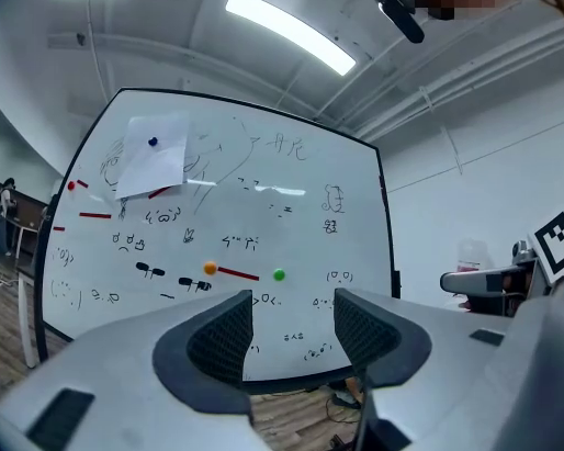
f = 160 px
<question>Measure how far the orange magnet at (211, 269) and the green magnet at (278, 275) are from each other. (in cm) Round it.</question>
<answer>17cm.</answer>
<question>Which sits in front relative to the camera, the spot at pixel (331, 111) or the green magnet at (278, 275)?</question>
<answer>The green magnet at (278, 275).</answer>
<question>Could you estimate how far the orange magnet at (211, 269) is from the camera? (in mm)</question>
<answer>396mm.</answer>
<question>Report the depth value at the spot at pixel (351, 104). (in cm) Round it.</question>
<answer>198cm.</answer>
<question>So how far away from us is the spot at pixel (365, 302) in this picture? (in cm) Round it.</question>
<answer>7cm.</answer>
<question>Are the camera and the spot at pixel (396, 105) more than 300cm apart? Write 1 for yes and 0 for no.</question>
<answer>0</answer>
